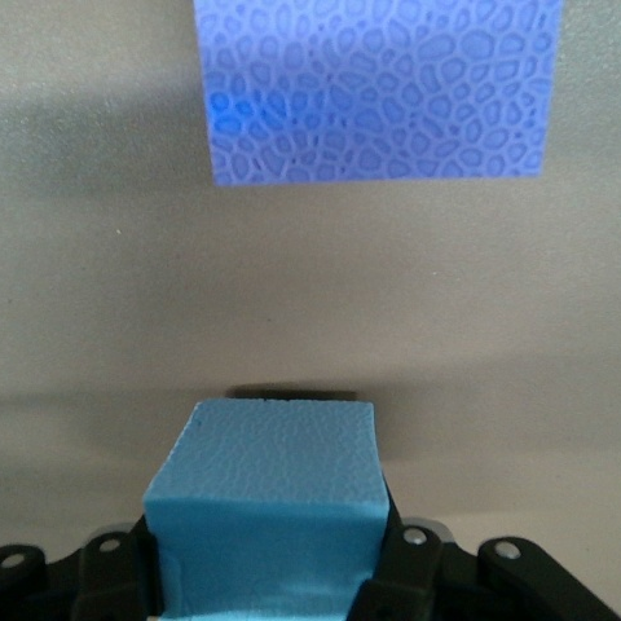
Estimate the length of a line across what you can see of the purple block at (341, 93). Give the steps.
Real span ≈ 6.0 cm
Edges: (203, 93), (550, 93)
Span in pixels = 550 - 203 = 347 px
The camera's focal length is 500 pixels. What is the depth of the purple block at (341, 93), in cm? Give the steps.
Depth = focal length * real span / span in pixels = 500 * 6.0 / 347 = 8.6 cm
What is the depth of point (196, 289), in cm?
16.4
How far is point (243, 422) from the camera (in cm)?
14.9
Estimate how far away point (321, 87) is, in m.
0.086
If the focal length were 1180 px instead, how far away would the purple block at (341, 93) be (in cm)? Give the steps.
Depth = focal length * real span / span in pixels = 1180 * 6.0 / 347 = 20.4 cm
